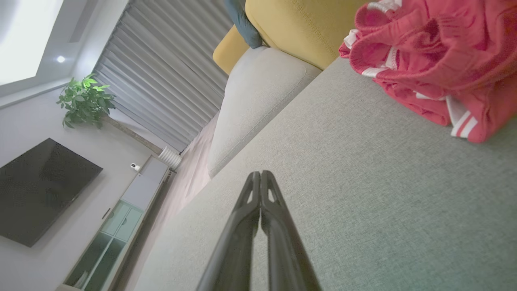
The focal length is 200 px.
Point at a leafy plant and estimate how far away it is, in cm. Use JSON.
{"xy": [83, 101], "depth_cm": 280.0}
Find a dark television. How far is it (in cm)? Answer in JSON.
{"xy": [40, 190], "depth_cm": 199.9}
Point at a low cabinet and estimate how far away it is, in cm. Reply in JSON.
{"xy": [117, 226], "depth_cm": 210.8}
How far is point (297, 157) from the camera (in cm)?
28.3
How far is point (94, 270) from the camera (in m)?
1.815
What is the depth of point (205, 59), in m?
3.442
